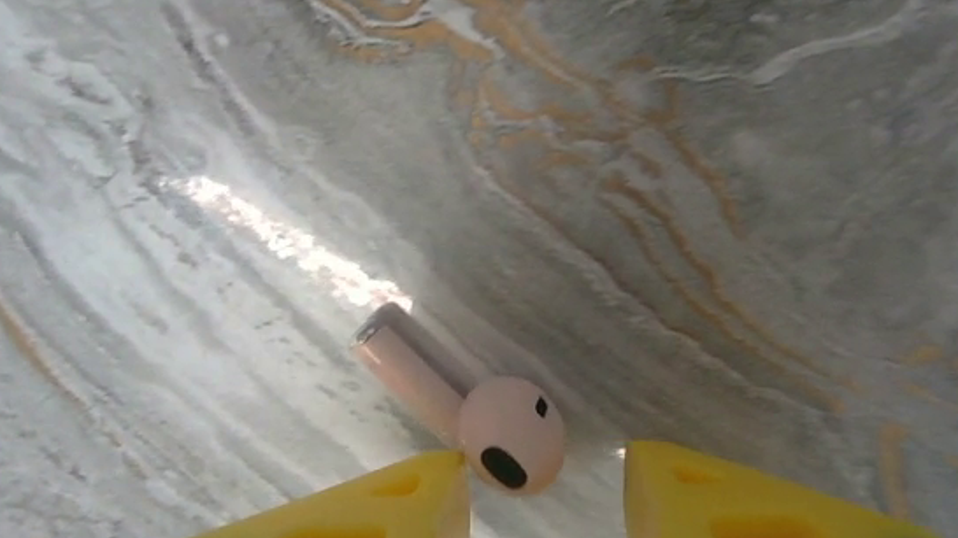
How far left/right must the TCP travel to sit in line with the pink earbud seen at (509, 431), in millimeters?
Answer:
left by 5 millimetres
